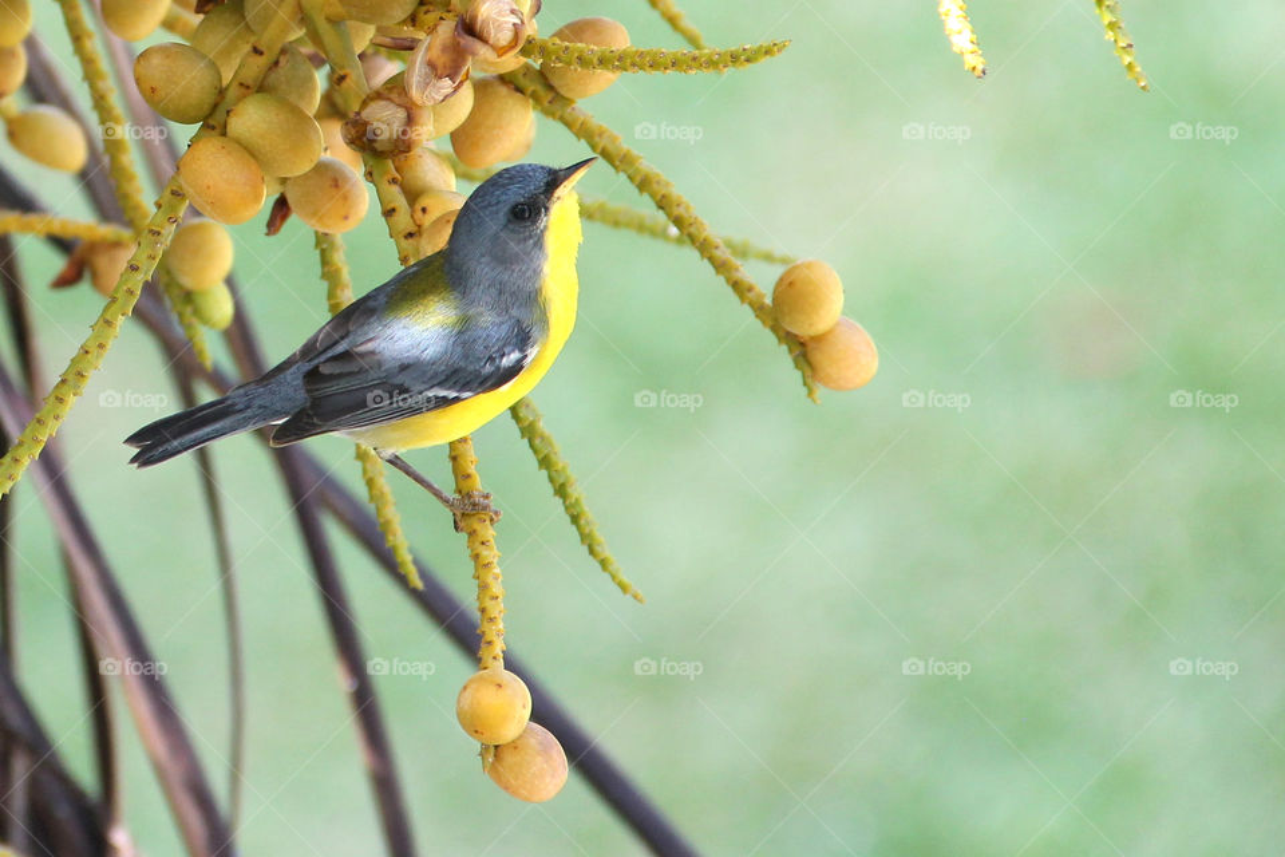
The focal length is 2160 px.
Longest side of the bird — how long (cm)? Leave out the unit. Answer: 11.9
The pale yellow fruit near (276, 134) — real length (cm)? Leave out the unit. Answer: 1.8
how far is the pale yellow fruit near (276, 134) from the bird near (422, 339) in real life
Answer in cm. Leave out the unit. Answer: 12.5
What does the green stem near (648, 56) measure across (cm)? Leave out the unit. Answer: 0.4
